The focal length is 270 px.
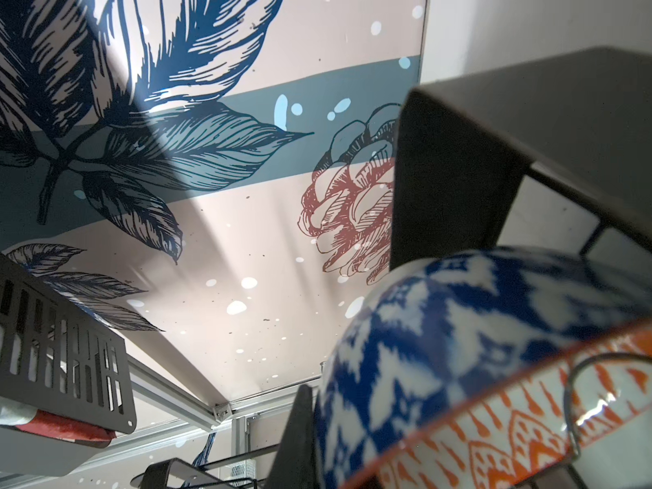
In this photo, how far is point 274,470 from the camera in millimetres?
61

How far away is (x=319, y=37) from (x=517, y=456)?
0.868ft

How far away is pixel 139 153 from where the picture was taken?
0.245 m

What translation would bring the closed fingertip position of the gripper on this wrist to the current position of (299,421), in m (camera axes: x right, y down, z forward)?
(-0.005, -0.004, -0.020)

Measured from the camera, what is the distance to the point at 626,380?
9.4cm

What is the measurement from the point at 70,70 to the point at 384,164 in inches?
10.72

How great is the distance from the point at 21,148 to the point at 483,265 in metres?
0.339

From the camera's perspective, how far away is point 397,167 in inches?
3.40

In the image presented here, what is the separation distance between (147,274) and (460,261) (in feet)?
1.254

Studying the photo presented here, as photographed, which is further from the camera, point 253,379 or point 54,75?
point 253,379

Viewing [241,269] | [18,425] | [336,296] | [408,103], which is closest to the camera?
[408,103]

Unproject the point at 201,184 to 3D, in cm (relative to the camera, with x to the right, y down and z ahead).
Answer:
(-12.7, -5.7, 27.8)

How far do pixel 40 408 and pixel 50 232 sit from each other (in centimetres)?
17.1

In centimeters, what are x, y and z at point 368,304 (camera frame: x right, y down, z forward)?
(1.2, 1.6, 7.8)

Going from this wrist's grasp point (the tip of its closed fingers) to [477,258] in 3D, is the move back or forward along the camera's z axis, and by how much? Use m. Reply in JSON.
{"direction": "back", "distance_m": 0.028}

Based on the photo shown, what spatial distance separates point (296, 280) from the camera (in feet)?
1.358

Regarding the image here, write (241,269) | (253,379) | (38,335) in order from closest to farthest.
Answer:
1. (38,335)
2. (241,269)
3. (253,379)

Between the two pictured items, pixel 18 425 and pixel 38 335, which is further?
pixel 38 335

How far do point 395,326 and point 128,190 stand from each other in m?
0.301

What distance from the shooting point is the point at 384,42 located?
0.218m

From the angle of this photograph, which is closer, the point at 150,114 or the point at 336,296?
the point at 150,114

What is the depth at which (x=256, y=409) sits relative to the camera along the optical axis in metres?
0.653

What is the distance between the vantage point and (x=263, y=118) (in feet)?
0.803

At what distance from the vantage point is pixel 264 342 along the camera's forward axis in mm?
520

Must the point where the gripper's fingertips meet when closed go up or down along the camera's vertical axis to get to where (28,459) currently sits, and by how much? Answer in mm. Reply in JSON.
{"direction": "down", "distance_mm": 107}

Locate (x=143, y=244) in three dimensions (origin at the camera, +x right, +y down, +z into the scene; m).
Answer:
(-0.211, 0.000, 0.314)

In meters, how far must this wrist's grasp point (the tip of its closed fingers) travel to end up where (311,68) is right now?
0.225
